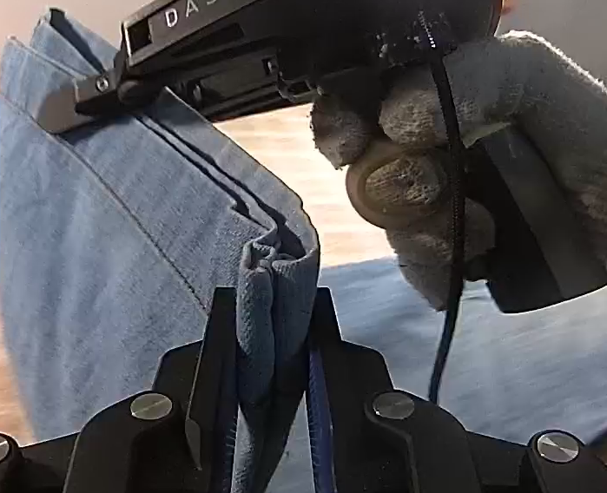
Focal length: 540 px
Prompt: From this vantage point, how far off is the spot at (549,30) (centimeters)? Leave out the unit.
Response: 69.0

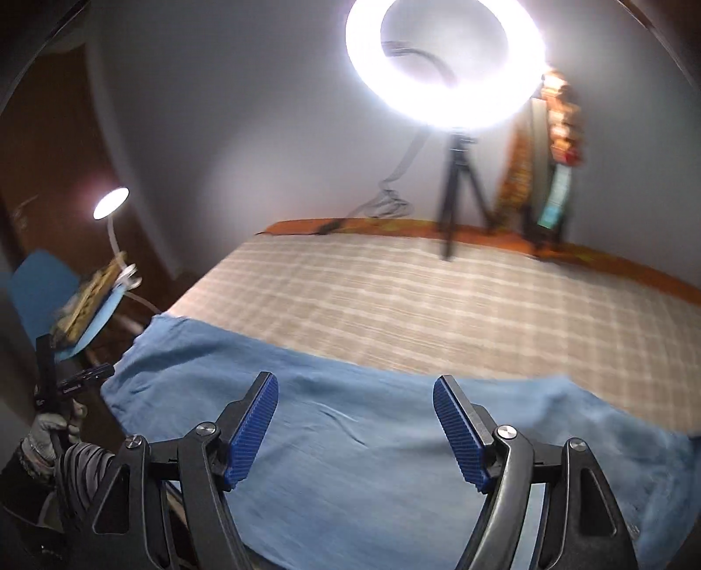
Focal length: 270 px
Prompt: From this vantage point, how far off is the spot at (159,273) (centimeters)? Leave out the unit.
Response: 130.4

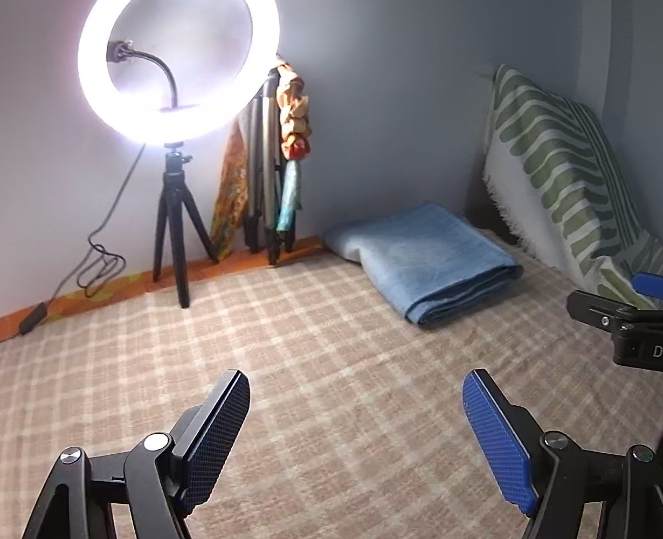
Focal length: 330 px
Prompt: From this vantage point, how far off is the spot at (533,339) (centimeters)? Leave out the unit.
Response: 38.8

